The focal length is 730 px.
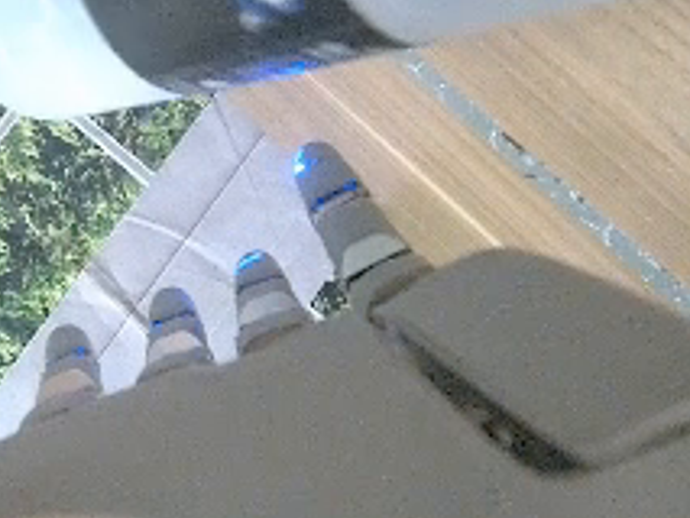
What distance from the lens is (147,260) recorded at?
1.260 feet

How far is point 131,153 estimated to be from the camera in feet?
1.239

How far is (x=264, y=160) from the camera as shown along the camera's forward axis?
40.0 centimetres

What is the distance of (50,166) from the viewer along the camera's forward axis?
36.3cm

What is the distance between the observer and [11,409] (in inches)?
14.34
